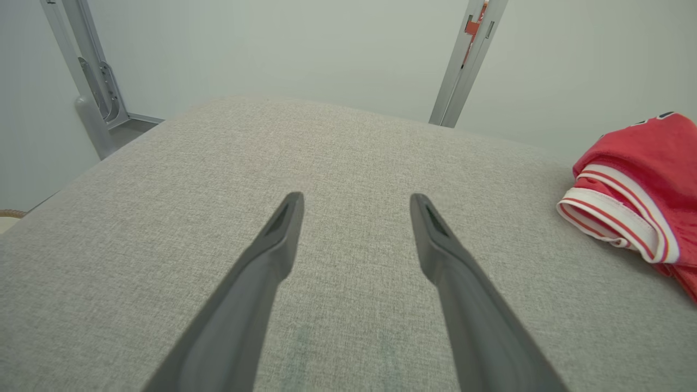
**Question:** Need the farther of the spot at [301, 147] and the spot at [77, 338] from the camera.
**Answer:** spot at [301, 147]

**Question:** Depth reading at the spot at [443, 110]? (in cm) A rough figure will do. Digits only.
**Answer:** 70

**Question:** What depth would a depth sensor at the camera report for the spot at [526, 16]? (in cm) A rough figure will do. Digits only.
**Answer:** 55

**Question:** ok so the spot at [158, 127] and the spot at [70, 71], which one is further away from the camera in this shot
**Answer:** spot at [70, 71]

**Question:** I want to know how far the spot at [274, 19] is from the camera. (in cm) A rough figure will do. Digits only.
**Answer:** 63

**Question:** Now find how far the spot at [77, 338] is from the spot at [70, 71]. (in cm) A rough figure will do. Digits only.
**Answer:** 66

